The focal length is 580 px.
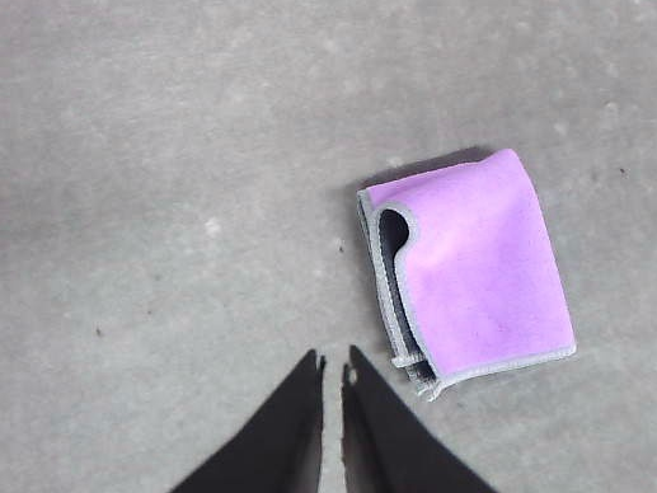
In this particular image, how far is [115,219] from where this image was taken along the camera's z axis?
13.31 inches

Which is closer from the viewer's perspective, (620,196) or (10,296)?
(10,296)

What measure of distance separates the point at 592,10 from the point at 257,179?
29.2cm

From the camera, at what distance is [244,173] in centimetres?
35.9

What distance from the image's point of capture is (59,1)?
0.35 m

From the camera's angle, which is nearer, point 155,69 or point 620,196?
point 155,69

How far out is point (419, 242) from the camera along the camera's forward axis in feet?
1.14

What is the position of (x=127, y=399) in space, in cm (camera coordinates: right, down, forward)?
(-11.2, 8.5, 32.6)

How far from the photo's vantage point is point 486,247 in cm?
37.3

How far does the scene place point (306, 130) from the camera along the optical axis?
37.2cm

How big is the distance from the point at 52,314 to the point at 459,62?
30.7cm

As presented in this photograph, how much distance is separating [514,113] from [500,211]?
8.2 centimetres

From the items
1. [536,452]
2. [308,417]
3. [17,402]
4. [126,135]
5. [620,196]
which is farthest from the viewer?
[620,196]

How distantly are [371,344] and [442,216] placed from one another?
9.1 centimetres

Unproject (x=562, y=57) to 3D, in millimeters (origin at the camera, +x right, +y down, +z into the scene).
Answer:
(172, -139, 423)

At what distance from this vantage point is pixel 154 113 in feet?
1.15

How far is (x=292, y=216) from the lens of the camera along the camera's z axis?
14.26 inches

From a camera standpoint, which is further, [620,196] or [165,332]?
[620,196]

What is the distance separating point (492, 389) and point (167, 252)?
222 mm

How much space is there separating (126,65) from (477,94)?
0.23 meters

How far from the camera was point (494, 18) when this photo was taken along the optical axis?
0.42 metres

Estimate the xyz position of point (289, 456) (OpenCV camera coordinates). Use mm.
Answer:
(-6, 30, 83)

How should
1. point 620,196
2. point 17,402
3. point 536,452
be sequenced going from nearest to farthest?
1. point 17,402
2. point 536,452
3. point 620,196
